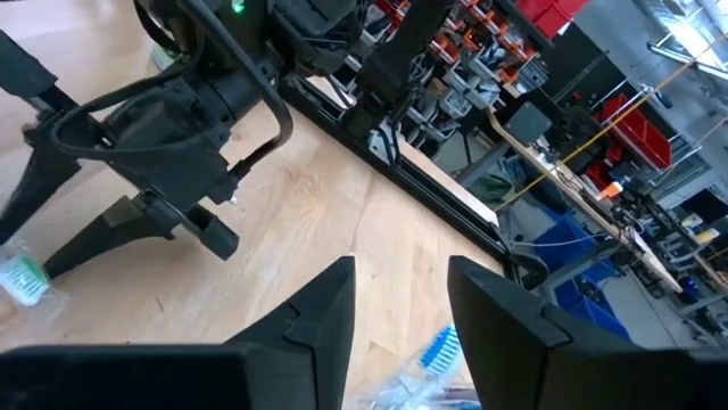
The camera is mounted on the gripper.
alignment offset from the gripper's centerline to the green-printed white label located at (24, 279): 21.5 cm to the left and 6.2 cm down.
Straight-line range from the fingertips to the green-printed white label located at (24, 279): 24.2 cm.
